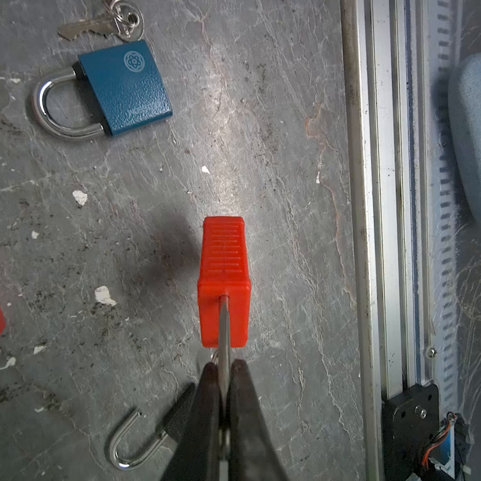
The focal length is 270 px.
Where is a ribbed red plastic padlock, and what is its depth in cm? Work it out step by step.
Pixel: (223, 283)
Edges: (197, 282), (251, 282)
Span in the image = 251 - 197 = 54 px
Real span: about 2.0 cm
Depth = focal length * real span / span in the image = 270 * 2.0 / 54 = 10.0 cm
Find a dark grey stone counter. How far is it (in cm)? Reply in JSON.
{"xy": [279, 187], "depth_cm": 19.2}
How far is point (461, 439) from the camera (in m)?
0.305
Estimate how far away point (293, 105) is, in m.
0.193
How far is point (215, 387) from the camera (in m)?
0.078
